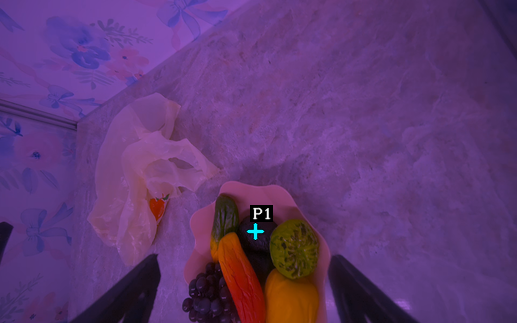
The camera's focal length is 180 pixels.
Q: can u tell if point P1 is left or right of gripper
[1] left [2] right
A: 2
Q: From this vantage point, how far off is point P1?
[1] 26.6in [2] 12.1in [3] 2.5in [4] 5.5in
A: 2
